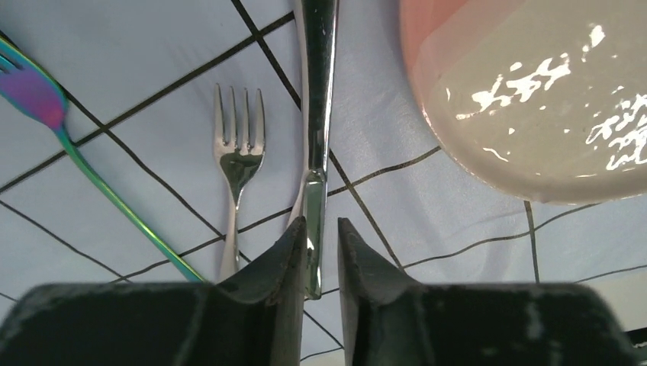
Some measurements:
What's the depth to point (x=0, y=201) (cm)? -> About 16.9 cm from the camera.
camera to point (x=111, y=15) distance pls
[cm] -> Looks like 11.6 cm.
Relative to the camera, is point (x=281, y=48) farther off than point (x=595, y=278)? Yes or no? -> no
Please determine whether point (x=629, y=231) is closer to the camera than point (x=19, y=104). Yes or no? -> no
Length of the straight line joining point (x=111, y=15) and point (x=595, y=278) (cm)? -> Around 32.4 cm.
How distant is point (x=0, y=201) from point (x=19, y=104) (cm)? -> That's roughly 6.9 cm.
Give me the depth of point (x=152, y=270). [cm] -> Looks like 21.0 cm.
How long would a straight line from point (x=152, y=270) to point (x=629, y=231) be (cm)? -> 30.3 cm or so.
